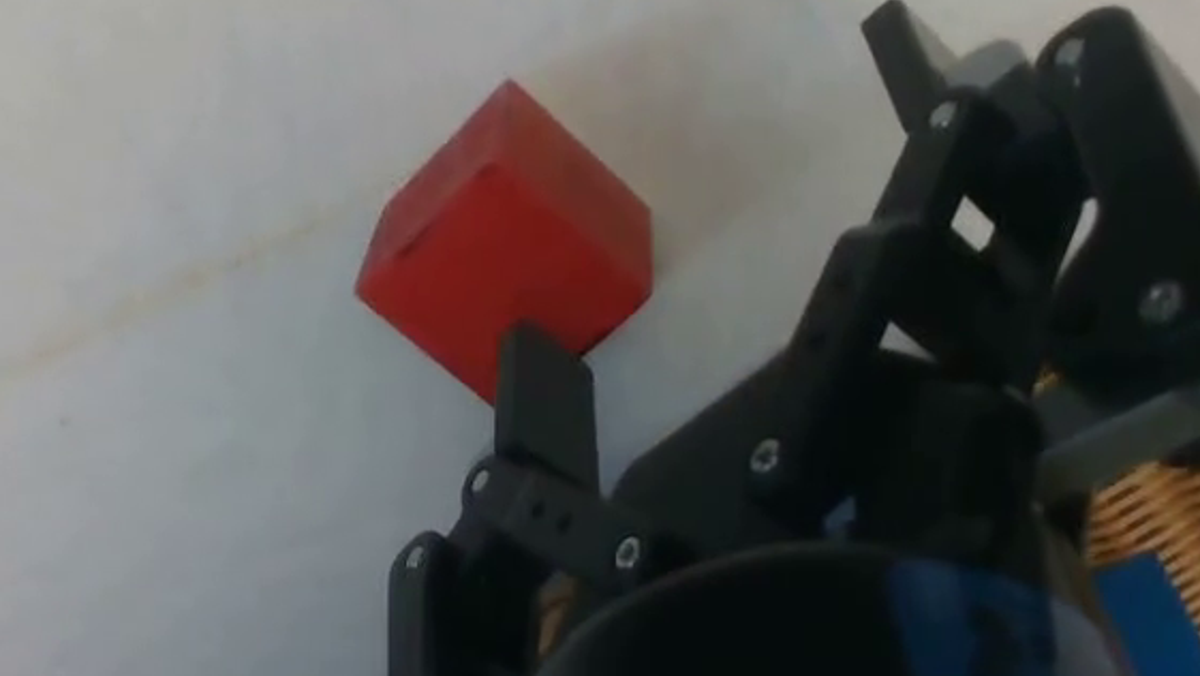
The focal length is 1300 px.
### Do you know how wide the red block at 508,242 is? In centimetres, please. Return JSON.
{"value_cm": 6.5}

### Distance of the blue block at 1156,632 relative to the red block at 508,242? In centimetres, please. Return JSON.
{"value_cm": 19.7}

